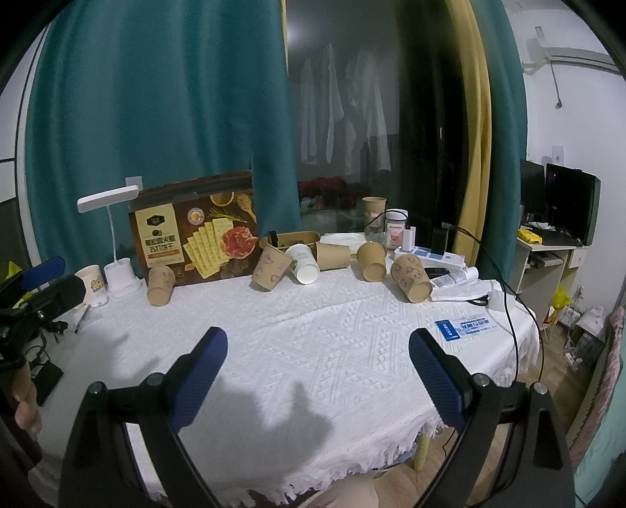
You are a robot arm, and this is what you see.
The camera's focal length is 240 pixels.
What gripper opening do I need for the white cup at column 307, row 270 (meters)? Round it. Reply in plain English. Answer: The real-world width of the white cup at column 307, row 270 is close to 0.06 meters.
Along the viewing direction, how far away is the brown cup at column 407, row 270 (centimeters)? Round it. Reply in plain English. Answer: From the lens, the brown cup at column 407, row 270 is about 45 centimeters away.
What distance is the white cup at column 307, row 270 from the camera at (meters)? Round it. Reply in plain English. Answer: The white cup at column 307, row 270 is at a depth of 0.54 meters.
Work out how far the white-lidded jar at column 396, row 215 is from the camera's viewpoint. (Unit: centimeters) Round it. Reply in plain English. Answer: The depth of the white-lidded jar at column 396, row 215 is 66 centimeters.
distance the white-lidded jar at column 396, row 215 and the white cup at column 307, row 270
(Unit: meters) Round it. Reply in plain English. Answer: The straight-line distance between the white-lidded jar at column 396, row 215 and the white cup at column 307, row 270 is 0.32 meters.
